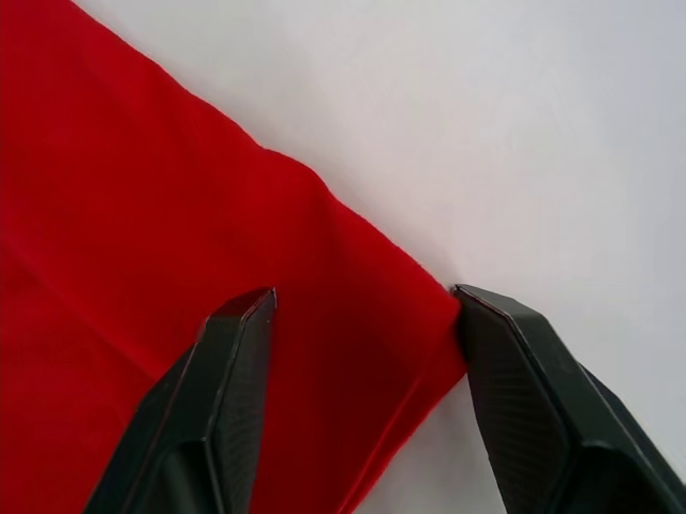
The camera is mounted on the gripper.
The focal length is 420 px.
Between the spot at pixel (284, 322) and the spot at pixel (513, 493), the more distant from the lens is the spot at pixel (284, 322).
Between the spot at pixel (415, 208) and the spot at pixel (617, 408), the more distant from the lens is the spot at pixel (415, 208).
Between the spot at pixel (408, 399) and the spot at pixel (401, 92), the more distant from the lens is the spot at pixel (401, 92).
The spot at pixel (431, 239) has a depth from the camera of 9.9 cm.
